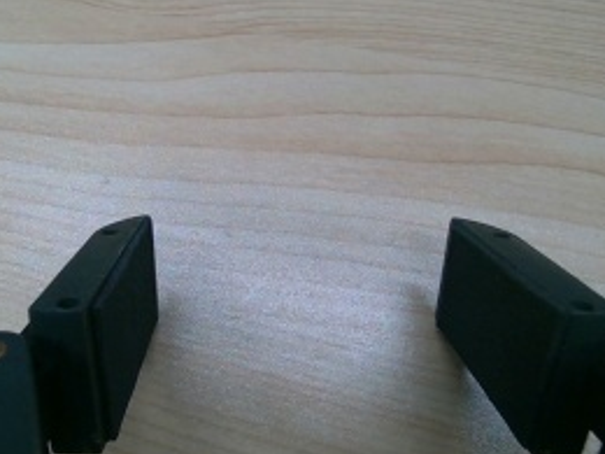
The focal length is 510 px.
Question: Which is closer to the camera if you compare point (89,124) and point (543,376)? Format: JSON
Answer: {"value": "point (543,376)"}

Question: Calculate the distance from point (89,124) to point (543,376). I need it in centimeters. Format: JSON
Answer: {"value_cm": 11.5}

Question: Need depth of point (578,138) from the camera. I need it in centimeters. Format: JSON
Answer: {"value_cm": 13.8}

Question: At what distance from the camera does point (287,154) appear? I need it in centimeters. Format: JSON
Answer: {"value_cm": 12.8}

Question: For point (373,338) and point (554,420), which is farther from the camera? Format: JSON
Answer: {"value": "point (373,338)"}

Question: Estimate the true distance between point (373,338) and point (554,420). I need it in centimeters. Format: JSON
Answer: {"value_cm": 4.1}

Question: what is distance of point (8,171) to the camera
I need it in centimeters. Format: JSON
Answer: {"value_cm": 11.9}

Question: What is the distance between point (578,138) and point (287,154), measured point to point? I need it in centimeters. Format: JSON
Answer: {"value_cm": 7.6}

